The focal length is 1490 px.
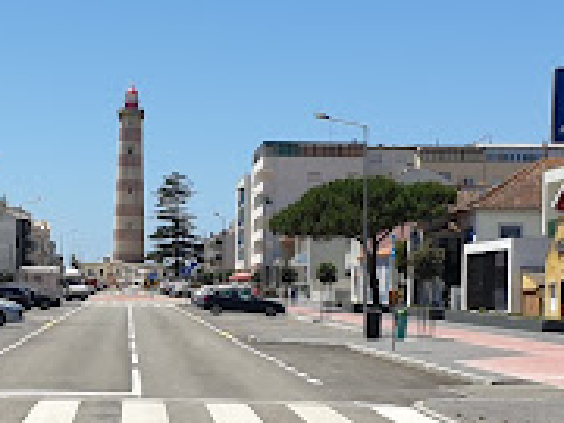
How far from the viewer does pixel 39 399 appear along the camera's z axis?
20.0 metres

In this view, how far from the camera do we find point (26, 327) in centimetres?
5402

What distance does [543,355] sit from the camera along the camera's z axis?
123 ft

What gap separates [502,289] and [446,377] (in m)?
41.7

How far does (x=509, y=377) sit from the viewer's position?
27623 mm

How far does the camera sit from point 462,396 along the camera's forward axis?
2285cm

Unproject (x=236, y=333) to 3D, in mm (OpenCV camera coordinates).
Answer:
(-1593, 4232, 51449)

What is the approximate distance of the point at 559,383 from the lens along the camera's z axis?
85.9 ft

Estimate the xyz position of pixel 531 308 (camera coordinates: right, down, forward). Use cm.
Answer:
(1063, 421, 6515)

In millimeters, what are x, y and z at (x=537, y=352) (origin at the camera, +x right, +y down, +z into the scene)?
(6579, 3676, 39292)

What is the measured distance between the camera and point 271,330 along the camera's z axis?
183 ft

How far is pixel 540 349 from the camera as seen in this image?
41.3 m

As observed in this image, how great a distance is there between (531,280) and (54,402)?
156 ft

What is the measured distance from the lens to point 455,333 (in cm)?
5377

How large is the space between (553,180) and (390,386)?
41997mm
